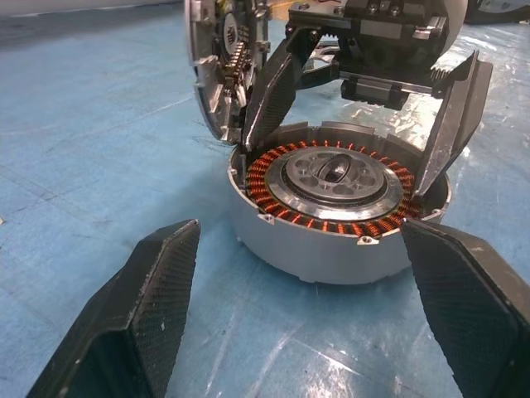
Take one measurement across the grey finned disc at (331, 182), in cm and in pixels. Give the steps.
True size ≈ 6.0 cm
Edge pixels: (265, 178), (401, 188)
Apparent size = √((401 − 265)² + (188 − 178)²) = 136 px
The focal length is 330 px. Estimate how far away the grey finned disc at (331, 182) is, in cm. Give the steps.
Depth = focal length × true size ÷ apparent size = 330 × 6.0 ÷ 136 = 14.6 cm
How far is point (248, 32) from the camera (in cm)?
14.6
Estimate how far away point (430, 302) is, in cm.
8.5
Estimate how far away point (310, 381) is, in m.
0.106
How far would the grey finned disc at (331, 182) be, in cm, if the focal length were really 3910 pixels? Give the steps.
Depth = focal length × true size ÷ apparent size = 3910 × 6.0 ÷ 136 = 172.5 cm
